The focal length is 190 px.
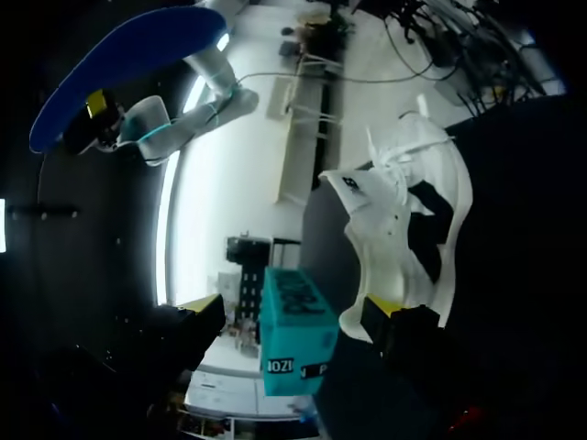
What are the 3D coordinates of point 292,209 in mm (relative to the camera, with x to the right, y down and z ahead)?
(-36, -254, 3187)

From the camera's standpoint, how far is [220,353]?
2.873 meters

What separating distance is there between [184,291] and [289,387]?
3.270 meters

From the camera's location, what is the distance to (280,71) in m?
3.025

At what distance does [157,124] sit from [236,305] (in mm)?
3013

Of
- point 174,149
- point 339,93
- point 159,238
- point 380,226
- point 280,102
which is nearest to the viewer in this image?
point 380,226

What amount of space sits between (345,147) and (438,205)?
8.212ft

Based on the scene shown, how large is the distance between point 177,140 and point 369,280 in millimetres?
510

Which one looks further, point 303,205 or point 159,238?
point 303,205

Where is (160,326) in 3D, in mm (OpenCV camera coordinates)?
(-51, 39, 54)

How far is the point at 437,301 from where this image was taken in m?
0.159

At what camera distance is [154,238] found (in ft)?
7.678

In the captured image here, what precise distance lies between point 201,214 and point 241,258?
3.319 feet

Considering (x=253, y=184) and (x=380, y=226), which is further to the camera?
(x=253, y=184)

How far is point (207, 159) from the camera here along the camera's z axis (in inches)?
113.83

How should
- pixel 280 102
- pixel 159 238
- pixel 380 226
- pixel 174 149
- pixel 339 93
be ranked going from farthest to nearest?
pixel 280 102
pixel 339 93
pixel 159 238
pixel 174 149
pixel 380 226

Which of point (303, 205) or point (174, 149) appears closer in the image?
point (174, 149)

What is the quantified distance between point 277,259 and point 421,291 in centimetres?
311.2

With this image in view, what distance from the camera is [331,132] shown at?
116.35 inches

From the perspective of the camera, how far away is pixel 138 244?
2.430 meters

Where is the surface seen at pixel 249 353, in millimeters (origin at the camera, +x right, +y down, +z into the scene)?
(-821, 2381, 2955)

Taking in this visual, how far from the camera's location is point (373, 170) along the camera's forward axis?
0.190 metres

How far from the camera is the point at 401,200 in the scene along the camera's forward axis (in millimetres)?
162
